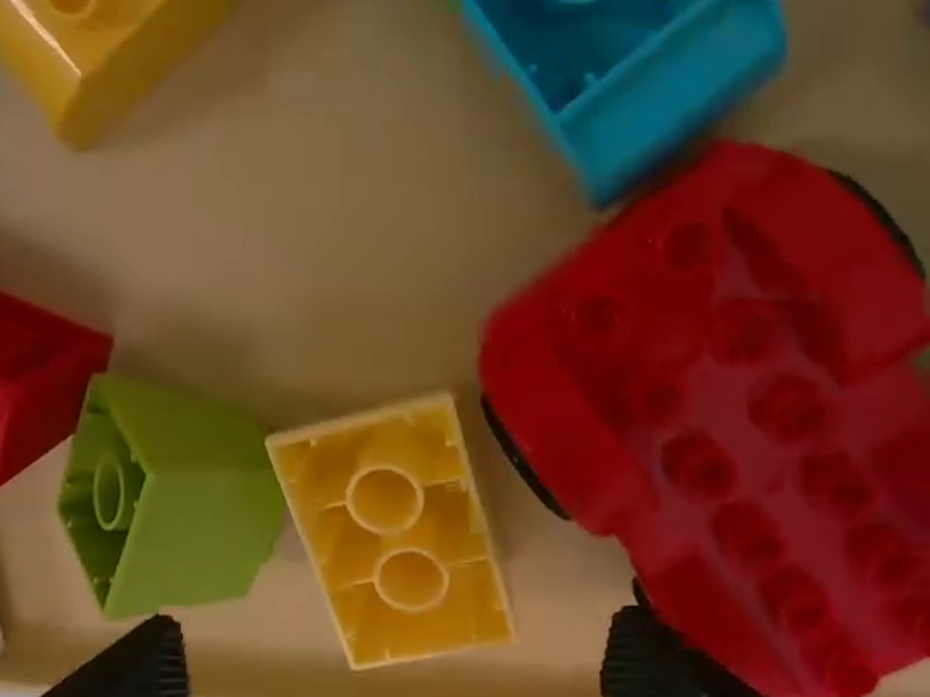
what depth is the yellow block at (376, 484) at 11.9 cm
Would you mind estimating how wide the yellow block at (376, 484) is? 3.2 cm
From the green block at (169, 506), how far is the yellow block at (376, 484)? 3.5 cm
